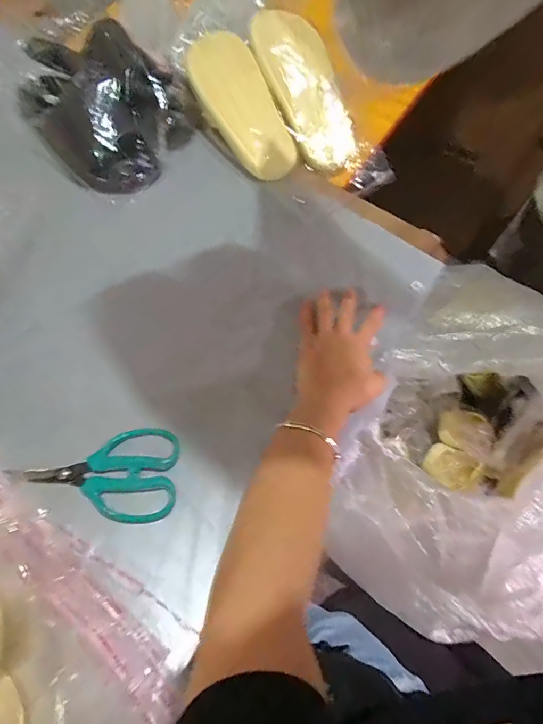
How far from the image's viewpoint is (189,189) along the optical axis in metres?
0.598

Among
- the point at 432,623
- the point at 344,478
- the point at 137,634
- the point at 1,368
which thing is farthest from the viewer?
the point at 344,478

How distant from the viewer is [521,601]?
53.8 cm

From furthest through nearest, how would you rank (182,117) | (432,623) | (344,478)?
(344,478)
(182,117)
(432,623)

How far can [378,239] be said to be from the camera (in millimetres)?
534

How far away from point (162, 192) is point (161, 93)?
0.124 m

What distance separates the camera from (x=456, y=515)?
73.0 cm

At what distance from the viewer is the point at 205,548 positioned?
356 millimetres

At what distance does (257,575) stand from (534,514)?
571 millimetres

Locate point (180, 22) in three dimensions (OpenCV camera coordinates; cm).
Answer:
(-14.6, -54.2, 64.1)

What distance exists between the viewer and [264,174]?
0.554 m

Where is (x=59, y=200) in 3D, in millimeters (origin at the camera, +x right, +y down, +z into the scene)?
(-296, -225, 560)

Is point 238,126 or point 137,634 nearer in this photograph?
point 137,634

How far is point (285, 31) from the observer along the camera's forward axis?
0.580 m

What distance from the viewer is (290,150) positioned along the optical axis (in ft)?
1.853

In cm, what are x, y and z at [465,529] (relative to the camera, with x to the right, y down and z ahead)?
(35.0, 30.4, 72.7)

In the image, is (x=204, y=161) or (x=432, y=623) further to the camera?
(x=204, y=161)

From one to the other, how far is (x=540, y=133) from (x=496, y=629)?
44.03 inches

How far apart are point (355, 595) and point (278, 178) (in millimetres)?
581

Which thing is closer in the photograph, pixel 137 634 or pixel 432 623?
pixel 137 634

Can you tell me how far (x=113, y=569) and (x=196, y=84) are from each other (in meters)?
0.619

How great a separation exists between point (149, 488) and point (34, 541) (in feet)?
0.315

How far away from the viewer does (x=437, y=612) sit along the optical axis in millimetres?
497
